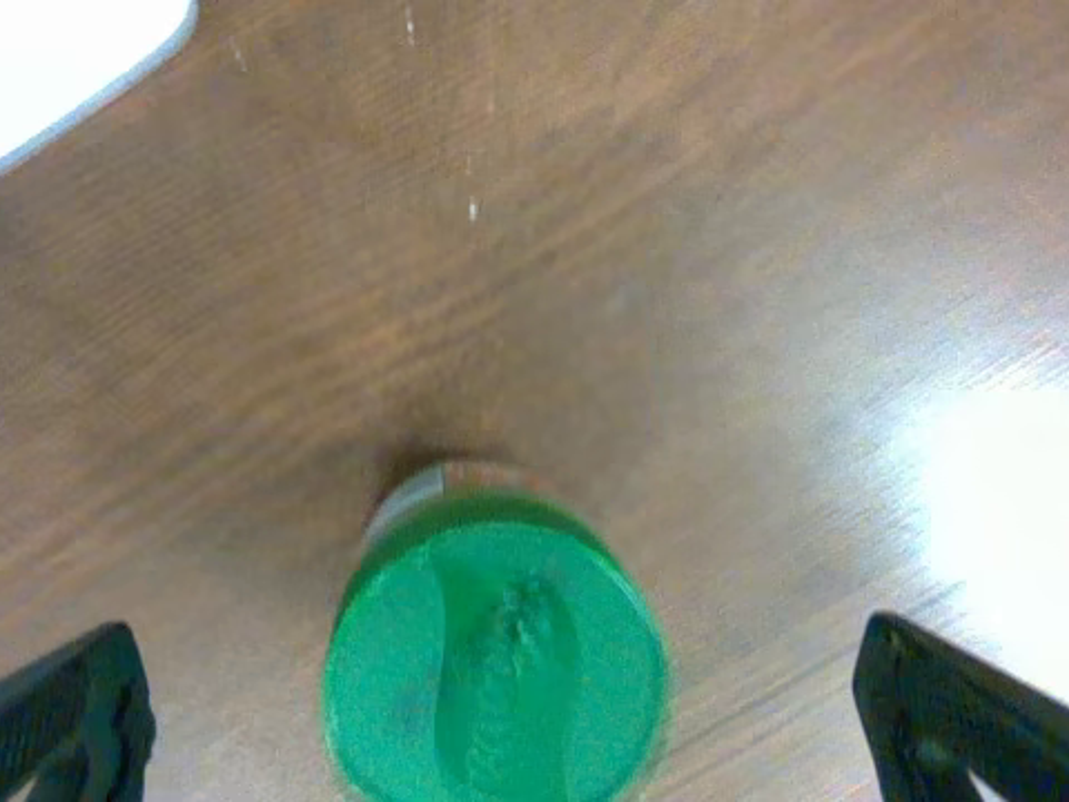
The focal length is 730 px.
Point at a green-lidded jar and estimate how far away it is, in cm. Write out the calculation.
Position in the image: (495, 700)
Edges: (335, 631), (658, 631)
Size in pixels = 658 - 335 = 323 px
True size ~ 5.9 cm
Depth = focal length * true size / size in pixels = 730 * 5.9 / 323 = 13.3 cm
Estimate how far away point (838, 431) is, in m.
0.227
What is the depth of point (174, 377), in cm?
20.9
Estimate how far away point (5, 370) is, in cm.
20.5
